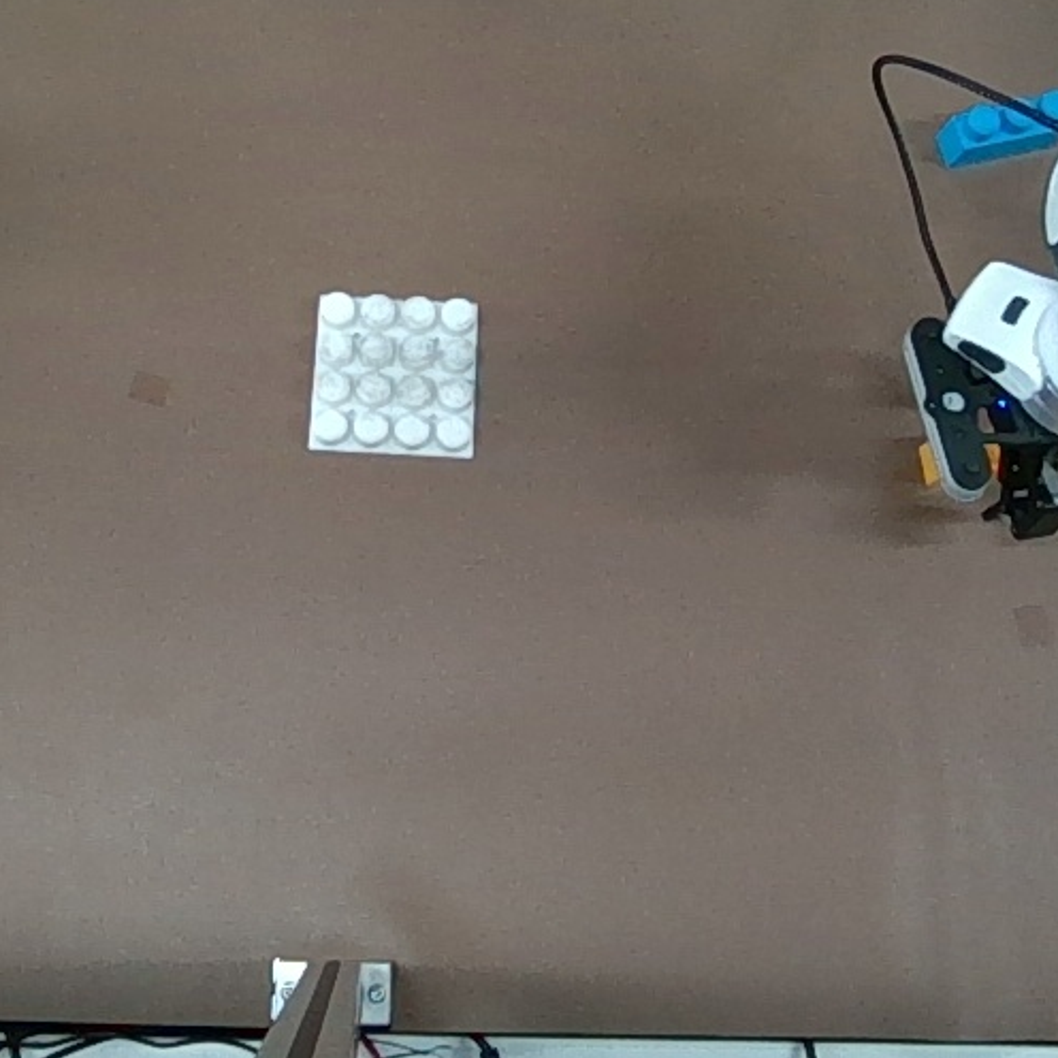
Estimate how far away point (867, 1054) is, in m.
0.954
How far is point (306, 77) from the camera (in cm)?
120.4
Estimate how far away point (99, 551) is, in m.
1.068
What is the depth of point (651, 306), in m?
1.136
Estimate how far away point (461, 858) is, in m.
0.997
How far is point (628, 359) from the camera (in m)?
1.120
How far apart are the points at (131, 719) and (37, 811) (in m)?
0.091
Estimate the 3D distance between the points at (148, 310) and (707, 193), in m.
0.476
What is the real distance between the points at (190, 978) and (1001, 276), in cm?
72.3
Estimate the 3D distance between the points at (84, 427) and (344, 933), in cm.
42.4
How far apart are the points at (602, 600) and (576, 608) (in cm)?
2.1
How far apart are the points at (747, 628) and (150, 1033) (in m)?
0.520
